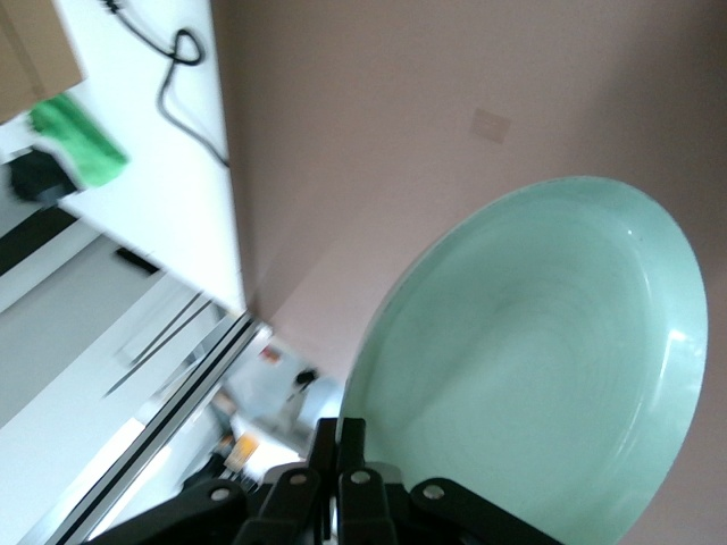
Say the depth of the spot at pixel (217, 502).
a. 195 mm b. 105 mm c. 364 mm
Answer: b
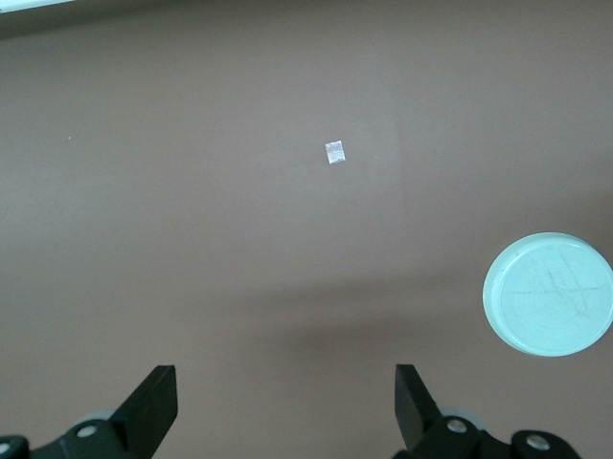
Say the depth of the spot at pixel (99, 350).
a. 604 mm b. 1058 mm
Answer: a
